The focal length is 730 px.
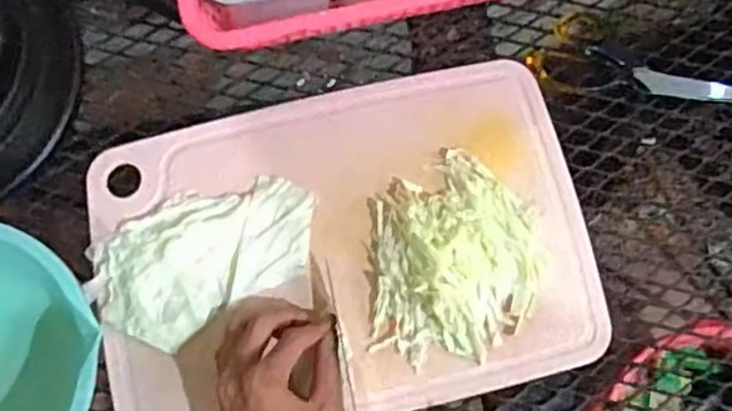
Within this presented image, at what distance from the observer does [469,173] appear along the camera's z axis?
0.534 metres

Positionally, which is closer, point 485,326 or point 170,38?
point 485,326

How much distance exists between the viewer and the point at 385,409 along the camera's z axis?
50.4cm

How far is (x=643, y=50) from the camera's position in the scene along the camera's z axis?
569mm

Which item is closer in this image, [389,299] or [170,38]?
[389,299]

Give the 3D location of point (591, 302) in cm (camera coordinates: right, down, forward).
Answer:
(15.7, 6.8, 51.3)

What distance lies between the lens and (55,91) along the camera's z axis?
1.786 feet

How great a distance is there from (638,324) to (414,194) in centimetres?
18.6

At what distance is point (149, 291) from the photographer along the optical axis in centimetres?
51.9

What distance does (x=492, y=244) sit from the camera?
515 millimetres

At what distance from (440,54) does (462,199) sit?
12.7 centimetres

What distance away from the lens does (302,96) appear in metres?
0.573

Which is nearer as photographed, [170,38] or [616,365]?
[616,365]

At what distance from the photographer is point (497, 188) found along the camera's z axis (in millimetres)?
530

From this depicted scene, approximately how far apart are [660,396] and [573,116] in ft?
0.693

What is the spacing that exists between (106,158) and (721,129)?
47.3cm

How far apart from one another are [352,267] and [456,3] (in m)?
0.212

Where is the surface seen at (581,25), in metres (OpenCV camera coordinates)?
(0.168, -0.141, 0.569)

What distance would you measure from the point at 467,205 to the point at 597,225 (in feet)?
0.329

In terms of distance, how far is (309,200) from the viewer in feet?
1.775

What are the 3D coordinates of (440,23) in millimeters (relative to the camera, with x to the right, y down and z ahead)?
(59, -146, 580)
